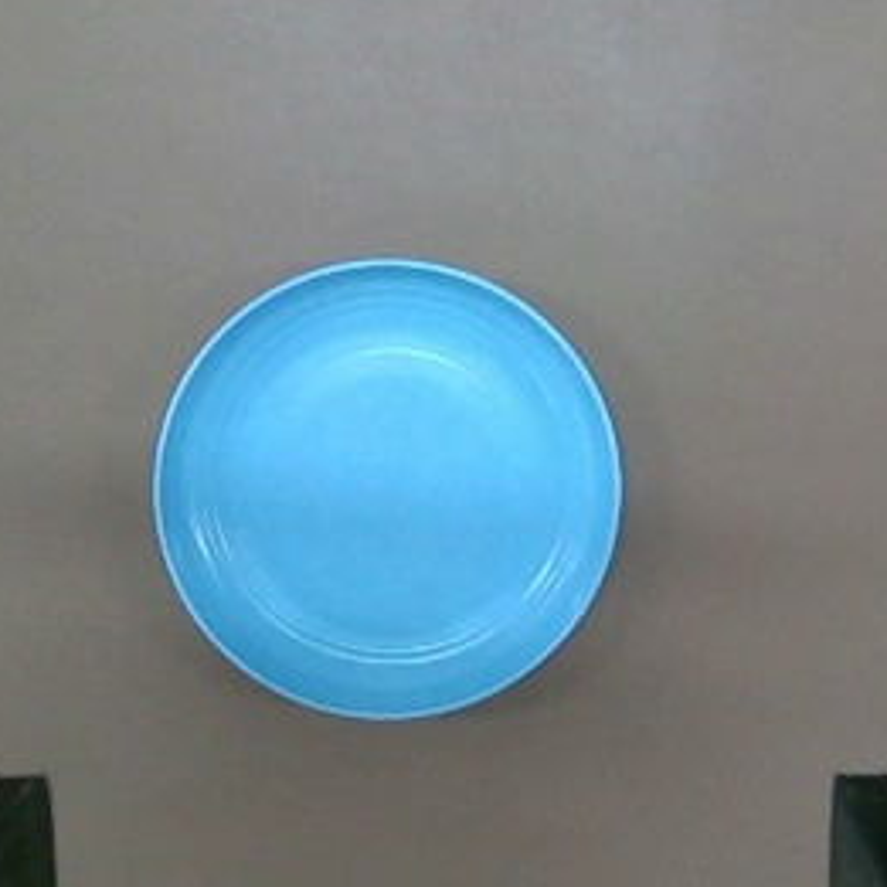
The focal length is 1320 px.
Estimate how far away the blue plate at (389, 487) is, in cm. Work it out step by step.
True size ≈ 19.9 cm
Opposite edges: (225, 653), (551, 326)
Apparent size = sqrt((551 - 225)^2 + (653 - 326)^2) = 462 px
Depth = focal length * true size / apparent size = 1320 * 19.9 / 462 = 56.9 cm
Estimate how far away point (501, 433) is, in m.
0.579
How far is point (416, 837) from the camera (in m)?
0.593
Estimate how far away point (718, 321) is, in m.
0.586
